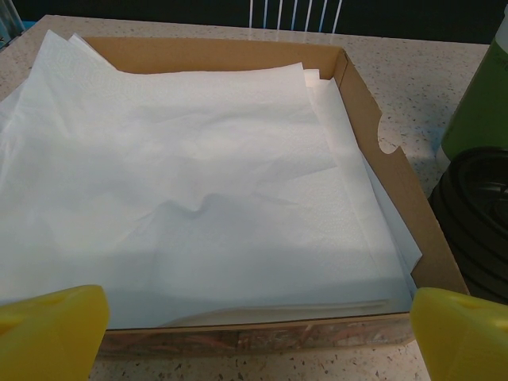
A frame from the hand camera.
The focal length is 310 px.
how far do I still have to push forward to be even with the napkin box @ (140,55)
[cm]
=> roughly 20 centimetres
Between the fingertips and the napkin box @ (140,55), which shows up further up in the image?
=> the napkin box @ (140,55)
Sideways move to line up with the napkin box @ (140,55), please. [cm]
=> 10 centimetres to the left
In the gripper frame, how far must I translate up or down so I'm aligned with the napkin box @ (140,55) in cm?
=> 6 centimetres up
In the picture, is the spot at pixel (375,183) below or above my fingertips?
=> above
